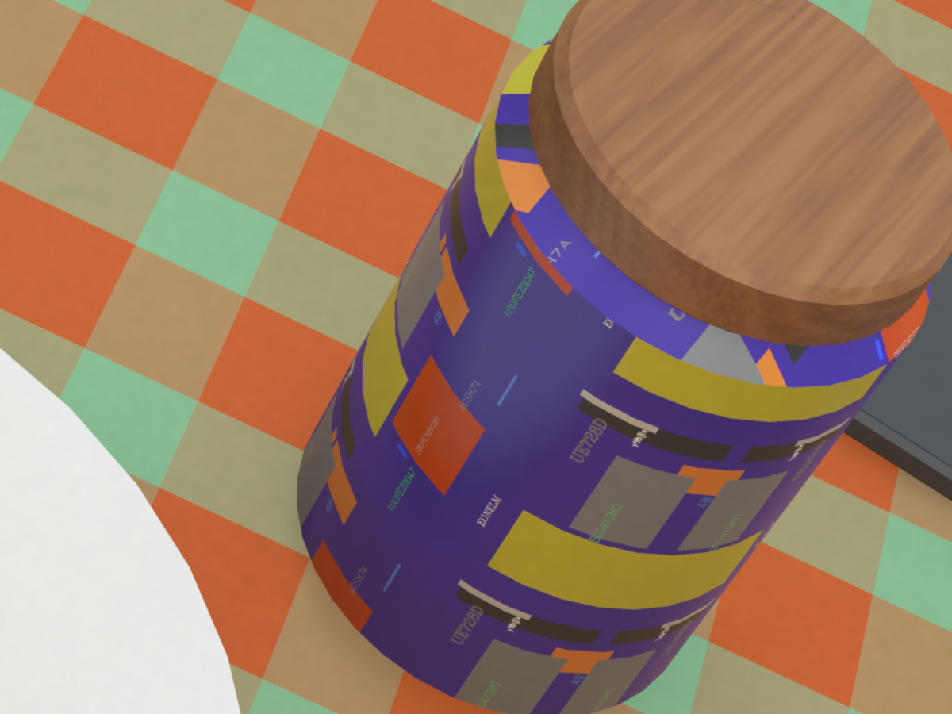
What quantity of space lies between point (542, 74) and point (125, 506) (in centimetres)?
11.2

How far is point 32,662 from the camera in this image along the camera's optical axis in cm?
56.1

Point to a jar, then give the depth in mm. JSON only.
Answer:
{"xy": [624, 345], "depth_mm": 528}

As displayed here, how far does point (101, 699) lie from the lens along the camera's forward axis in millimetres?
557

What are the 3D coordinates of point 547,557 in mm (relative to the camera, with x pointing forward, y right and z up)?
(567, 13, -36)

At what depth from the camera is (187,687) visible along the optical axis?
557 millimetres

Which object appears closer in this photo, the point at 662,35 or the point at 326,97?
the point at 662,35

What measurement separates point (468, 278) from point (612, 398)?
0.035 metres

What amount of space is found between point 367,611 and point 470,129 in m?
0.154

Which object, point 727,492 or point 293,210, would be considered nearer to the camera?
point 727,492

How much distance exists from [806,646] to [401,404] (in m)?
0.124

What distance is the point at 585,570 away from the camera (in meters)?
0.568

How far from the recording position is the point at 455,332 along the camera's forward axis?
1.819ft

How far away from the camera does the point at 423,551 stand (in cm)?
57.9

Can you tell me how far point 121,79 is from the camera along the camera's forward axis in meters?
0.680

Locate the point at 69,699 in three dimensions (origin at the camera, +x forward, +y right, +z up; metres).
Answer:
(0.557, -0.072, -0.060)

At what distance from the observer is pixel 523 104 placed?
547 mm

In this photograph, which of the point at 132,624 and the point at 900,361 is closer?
the point at 132,624
